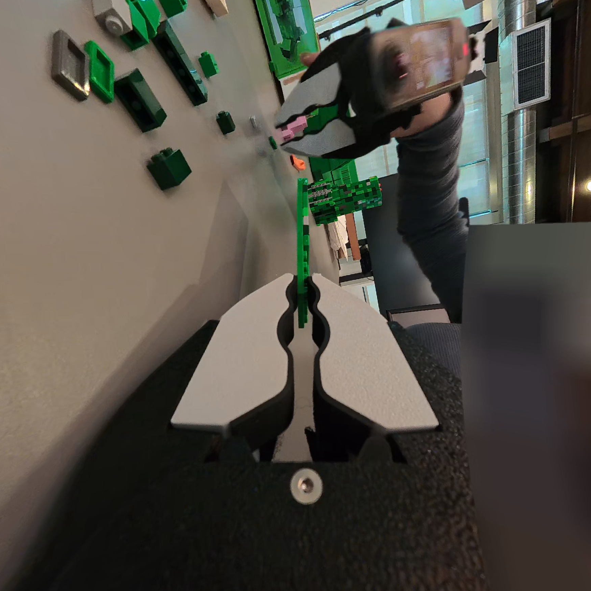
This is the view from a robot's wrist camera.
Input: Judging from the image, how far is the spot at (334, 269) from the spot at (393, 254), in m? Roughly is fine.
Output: 2.30 metres
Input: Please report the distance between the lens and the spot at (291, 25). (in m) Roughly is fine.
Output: 0.40 metres
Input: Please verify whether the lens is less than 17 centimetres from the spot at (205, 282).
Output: Yes
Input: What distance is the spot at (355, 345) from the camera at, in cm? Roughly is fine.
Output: 9 centimetres
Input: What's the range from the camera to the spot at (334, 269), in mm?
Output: 851 millimetres
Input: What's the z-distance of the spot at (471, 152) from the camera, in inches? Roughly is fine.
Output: 150 inches
